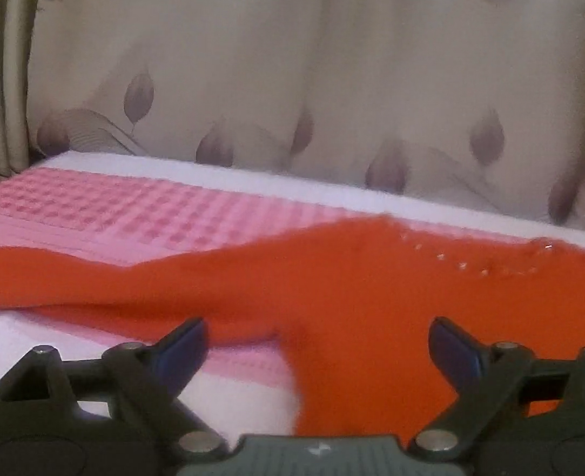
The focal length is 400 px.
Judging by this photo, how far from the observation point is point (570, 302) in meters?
0.306

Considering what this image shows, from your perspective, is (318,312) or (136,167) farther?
(136,167)

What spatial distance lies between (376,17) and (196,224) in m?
0.335

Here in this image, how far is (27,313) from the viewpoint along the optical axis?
0.242 m

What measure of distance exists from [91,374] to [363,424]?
151mm

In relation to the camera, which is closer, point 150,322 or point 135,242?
point 150,322

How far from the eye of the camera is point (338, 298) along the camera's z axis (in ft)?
0.941

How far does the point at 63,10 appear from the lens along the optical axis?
0.449 meters

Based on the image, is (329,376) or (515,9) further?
(515,9)

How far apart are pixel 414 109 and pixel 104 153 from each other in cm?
47.9

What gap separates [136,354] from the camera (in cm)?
9.6

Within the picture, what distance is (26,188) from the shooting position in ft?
1.471

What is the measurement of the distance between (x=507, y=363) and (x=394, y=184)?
0.489m

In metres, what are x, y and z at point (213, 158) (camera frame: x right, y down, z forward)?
(-0.117, -0.115, 0.578)

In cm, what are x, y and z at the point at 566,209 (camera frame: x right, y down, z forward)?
(41.3, -4.1, 50.7)

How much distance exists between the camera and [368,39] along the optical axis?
1.520ft

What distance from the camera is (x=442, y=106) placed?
493 mm

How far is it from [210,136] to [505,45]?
43.3 centimetres

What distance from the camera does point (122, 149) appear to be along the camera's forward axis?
594 mm

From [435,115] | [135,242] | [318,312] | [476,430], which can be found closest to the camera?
[476,430]

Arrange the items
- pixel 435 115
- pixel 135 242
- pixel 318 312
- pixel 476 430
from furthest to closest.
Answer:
pixel 435 115, pixel 135 242, pixel 318 312, pixel 476 430

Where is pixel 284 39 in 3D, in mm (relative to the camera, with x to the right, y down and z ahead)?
(-14, -257, 482)

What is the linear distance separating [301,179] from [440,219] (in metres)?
0.199
